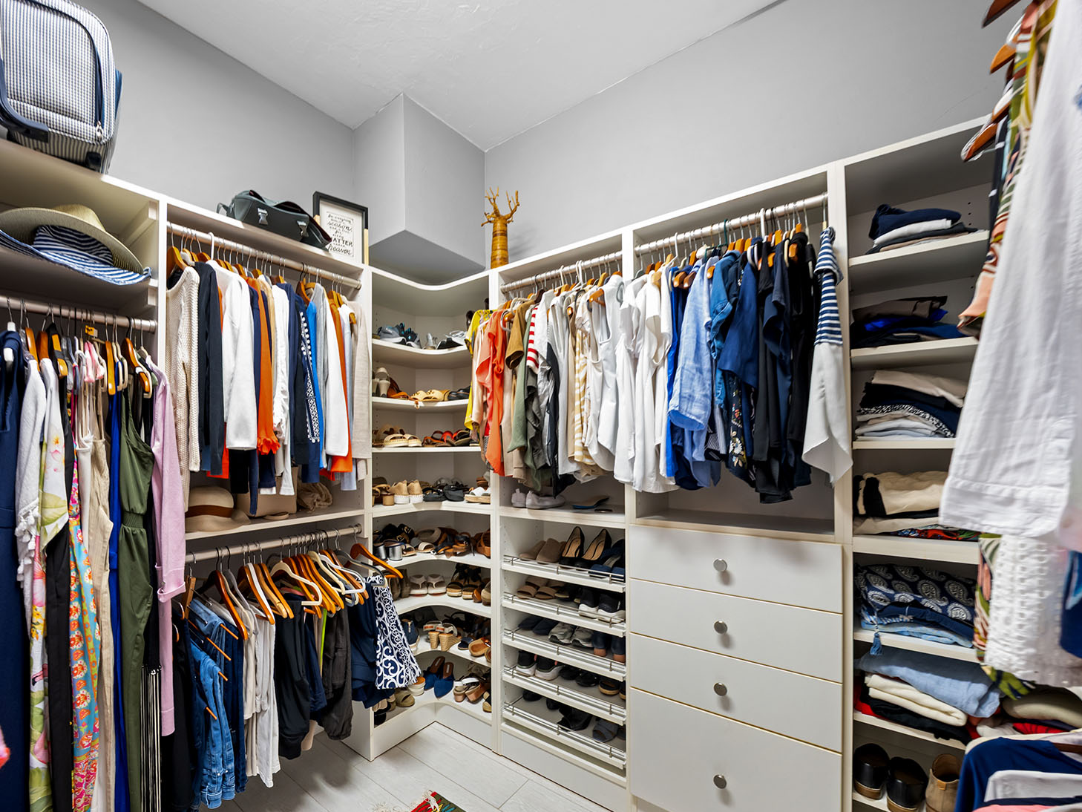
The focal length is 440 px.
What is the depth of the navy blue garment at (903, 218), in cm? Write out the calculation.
Endpoints: (869, 232), (960, 214)
True size: about 27.0 cm
Size in pixels = sqrt((960 - 869)^2 + (232 - 214)^2) = 93 px
Distance from the camera = focal length * true size / size in pixels = 440 * 27.0 / 93 = 127.7 cm
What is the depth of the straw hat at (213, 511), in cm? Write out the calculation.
Endpoints: (185, 517), (248, 517)
True size: about 22.8 cm
Size in pixels = 248 - 185 = 63 px
Distance from the camera = focal length * true size / size in pixels = 440 * 22.8 / 63 = 159.2 cm
